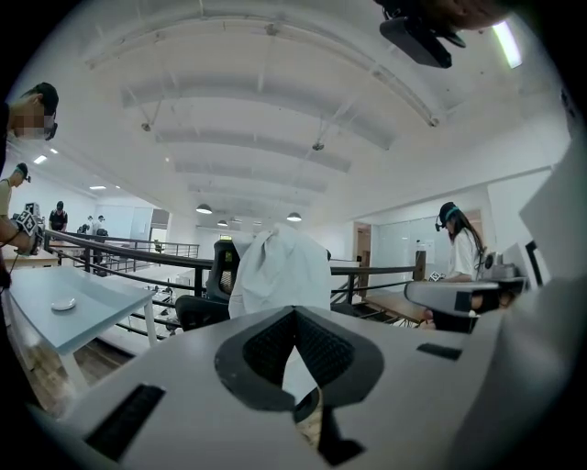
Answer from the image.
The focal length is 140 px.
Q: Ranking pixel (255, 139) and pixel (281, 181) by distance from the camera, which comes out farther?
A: Pixel (281, 181).
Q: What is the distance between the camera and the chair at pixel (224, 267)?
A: 0.34 m.
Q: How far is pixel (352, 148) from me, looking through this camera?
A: 2.90 m.
